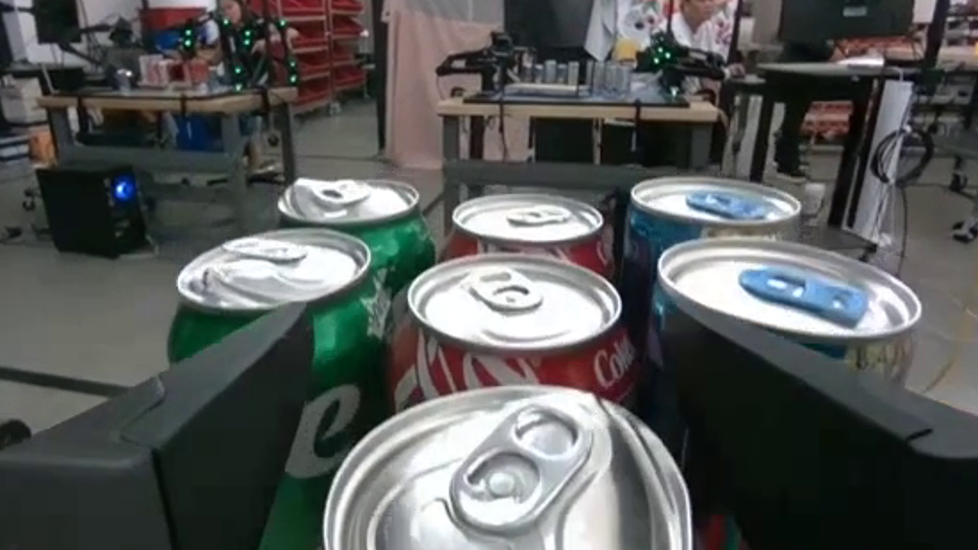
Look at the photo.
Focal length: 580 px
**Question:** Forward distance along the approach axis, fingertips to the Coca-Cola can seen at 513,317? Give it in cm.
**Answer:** 2.7 cm

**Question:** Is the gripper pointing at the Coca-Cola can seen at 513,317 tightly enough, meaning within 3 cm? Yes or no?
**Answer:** yes

